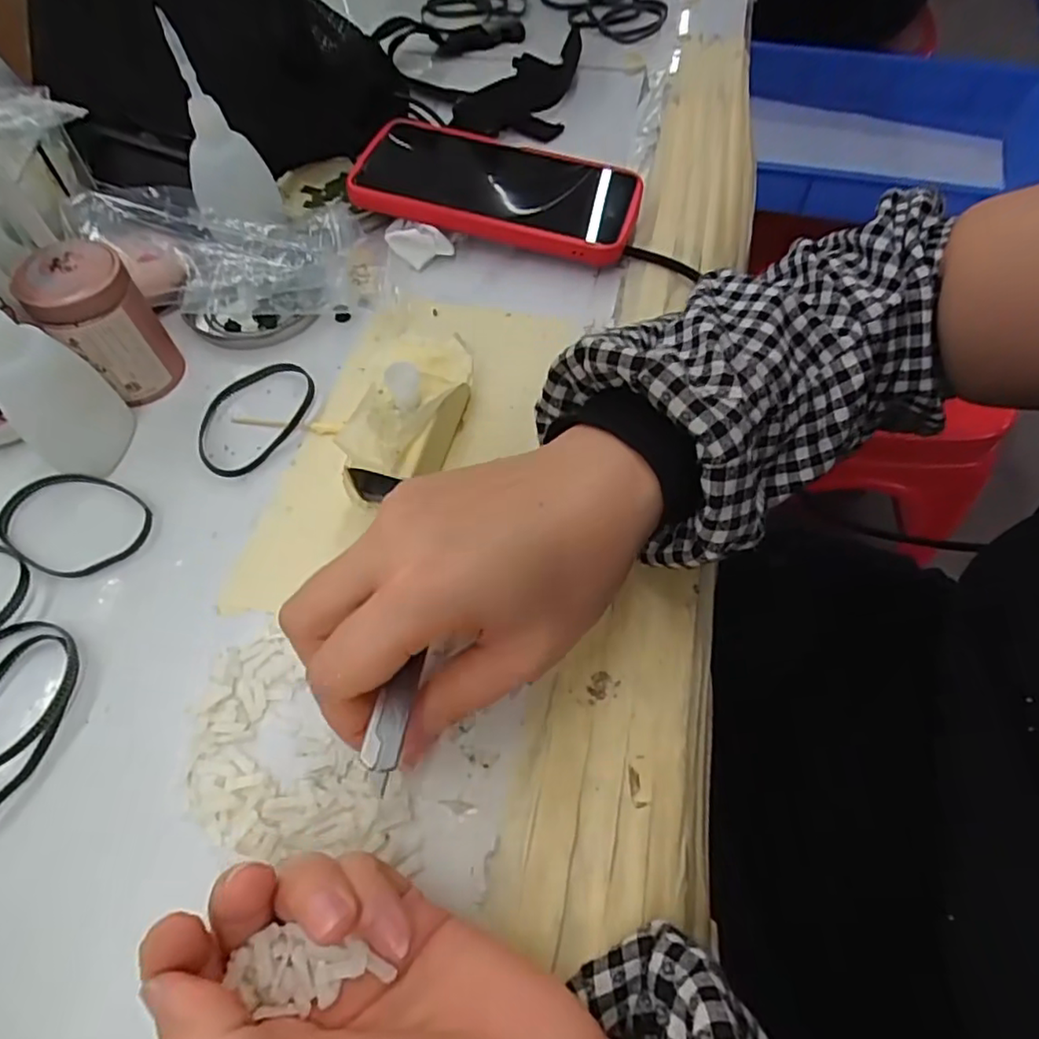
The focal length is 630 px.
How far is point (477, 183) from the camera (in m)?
0.370
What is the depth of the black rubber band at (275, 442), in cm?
31.3
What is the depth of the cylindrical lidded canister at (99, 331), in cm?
30.0
